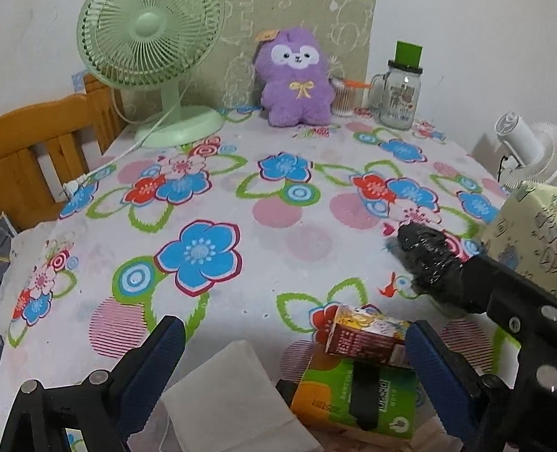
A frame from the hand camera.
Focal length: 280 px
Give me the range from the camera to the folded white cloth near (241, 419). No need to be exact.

0.12 m

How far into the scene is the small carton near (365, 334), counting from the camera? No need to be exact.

0.15 m

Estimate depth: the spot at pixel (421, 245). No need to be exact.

0.23 m

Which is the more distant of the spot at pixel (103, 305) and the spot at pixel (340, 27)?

the spot at pixel (340, 27)

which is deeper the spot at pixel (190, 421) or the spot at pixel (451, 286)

the spot at pixel (451, 286)

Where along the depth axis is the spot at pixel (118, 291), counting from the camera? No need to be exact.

0.22 m

